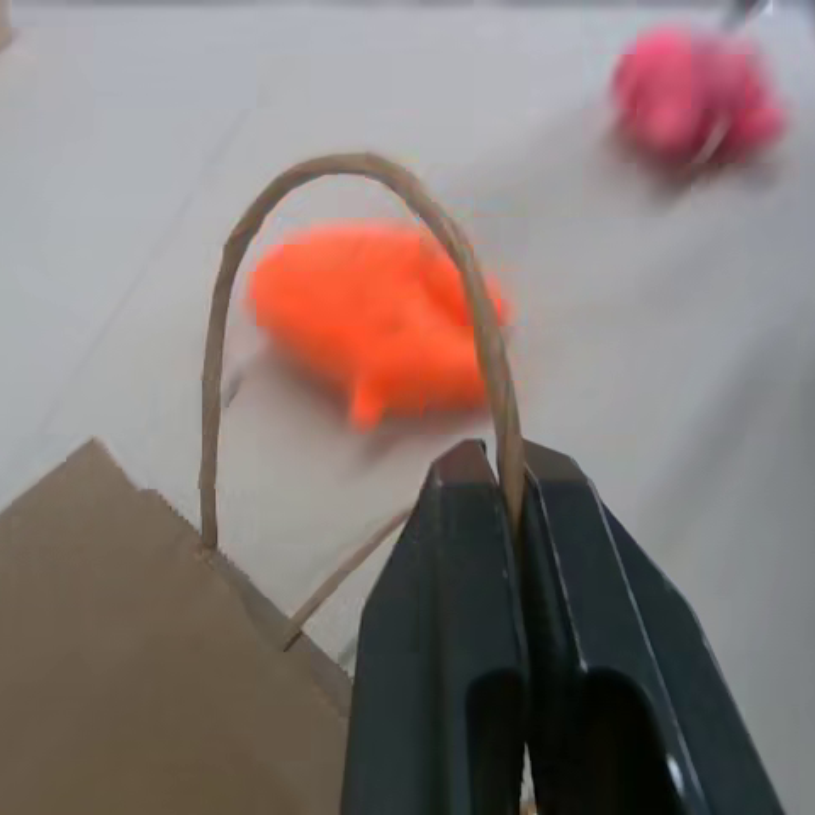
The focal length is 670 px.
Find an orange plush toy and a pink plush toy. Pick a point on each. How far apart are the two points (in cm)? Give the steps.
Orange plush toy: pixel (360, 297), depth ≈ 26.4 cm
Pink plush toy: pixel (693, 92), depth ≈ 36.4 cm
Offset across the image ≈ 21.7 cm
Depth offset = 36.4 - 26.4 = 10.0 cm
Straight-line distance = sqrt(offset across the image^2 + depth offset^2) = sqrt(21.7^2 + 10.0^2) = 23.9 cm
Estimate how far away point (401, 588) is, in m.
0.07
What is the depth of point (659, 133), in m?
0.38
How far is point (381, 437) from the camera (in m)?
0.29
